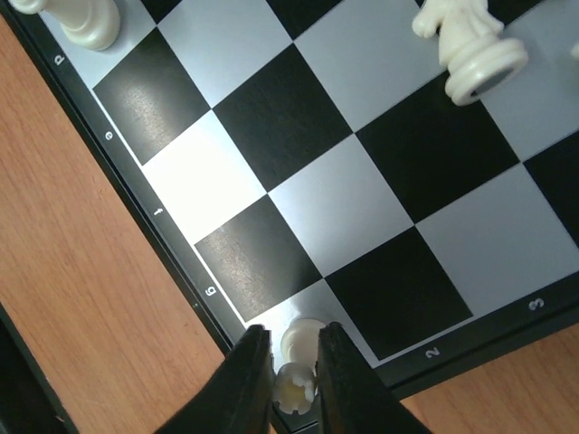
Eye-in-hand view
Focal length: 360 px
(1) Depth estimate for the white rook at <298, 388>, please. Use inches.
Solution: 3.5 inches.
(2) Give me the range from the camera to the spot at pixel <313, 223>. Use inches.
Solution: 4.3 inches.
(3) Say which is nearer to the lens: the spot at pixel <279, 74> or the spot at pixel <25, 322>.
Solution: The spot at pixel <279, 74>.
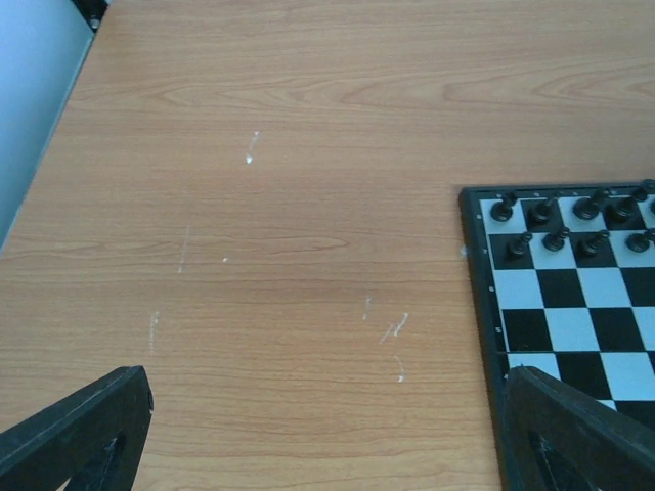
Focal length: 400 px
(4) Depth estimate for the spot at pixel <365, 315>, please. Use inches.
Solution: 12.6 inches.
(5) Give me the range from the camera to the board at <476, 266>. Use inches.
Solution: 12.5 inches.
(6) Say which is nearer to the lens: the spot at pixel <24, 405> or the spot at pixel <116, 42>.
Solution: The spot at pixel <24, 405>.
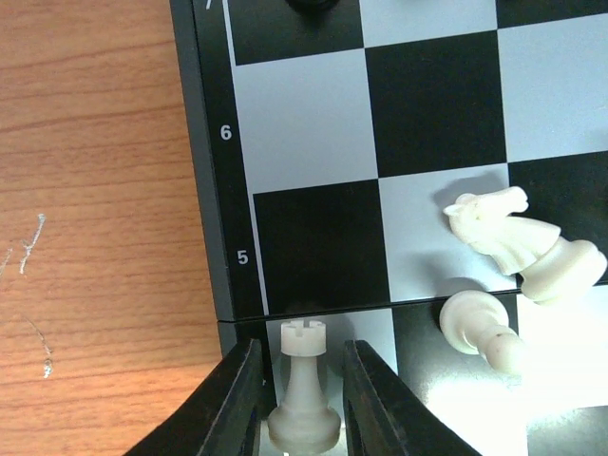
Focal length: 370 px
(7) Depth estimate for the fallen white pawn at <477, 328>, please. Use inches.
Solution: 3.3 inches.
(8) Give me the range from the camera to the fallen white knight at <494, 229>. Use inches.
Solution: 3.3 inches.
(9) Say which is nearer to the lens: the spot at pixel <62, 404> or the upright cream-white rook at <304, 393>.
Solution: The upright cream-white rook at <304, 393>.
